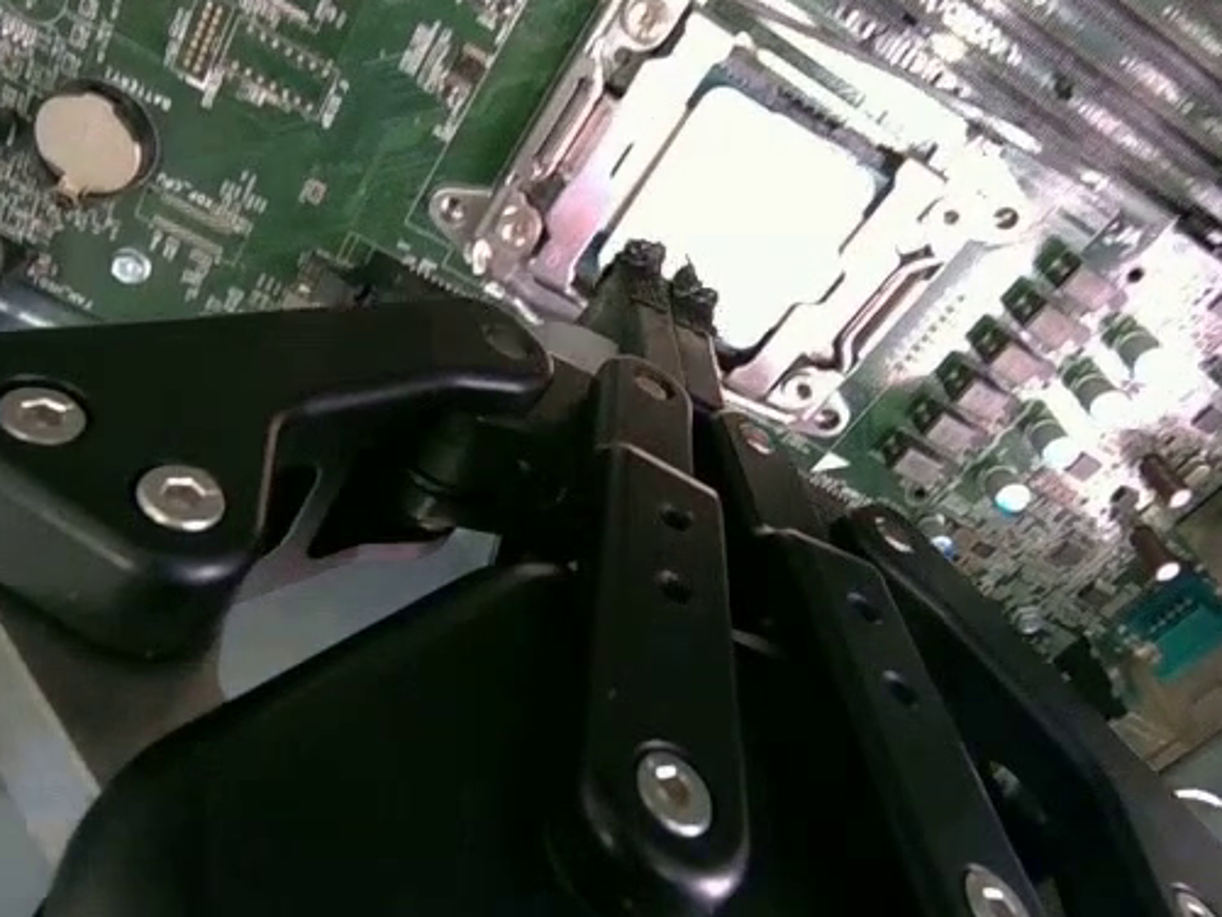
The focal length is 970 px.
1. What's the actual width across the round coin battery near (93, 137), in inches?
About 0.9 inches
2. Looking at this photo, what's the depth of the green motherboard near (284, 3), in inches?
About 6.8 inches
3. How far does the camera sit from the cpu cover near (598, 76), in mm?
About 173 millimetres
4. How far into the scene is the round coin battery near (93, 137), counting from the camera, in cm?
About 18.2 centimetres
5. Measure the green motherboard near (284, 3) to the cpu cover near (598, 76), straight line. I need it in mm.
About 58 millimetres
